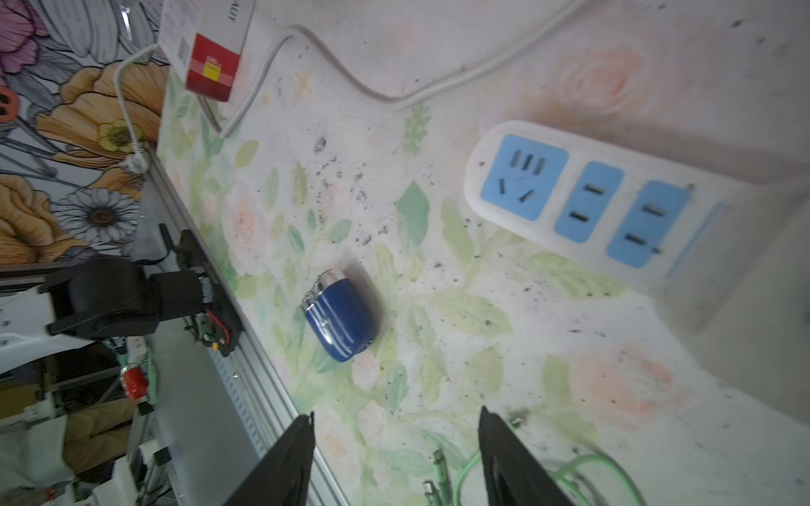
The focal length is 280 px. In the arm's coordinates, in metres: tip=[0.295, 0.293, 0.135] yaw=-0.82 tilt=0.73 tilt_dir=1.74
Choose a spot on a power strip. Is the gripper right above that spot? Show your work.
Power strip: at (620, 208)
Spot straight below the gripper: (507, 332)
Offset right in the image ≈ 0.057 m
Offset up in the image ≈ 0.073 m
Image right, in the arm's axes = (cos(yaw), sin(yaw)) = (cos(-0.82), sin(-0.82)) = (0.682, -0.731)
Image up, in the arm's axes = (-sin(yaw), cos(yaw)) = (0.731, 0.682)
Move = offset right × image right + offset up × image up = 0.057 × (0.682, -0.731) + 0.073 × (0.731, 0.682) = (0.092, 0.008) m
New position = tip + move = (0.295, 0.293) + (0.092, 0.008) = (0.387, 0.301) m
Distance to move = √(0.092² + 0.008²) = 0.092 m
Lined up (within 0.02 m)? 0.092 ≥ 0.02, so no
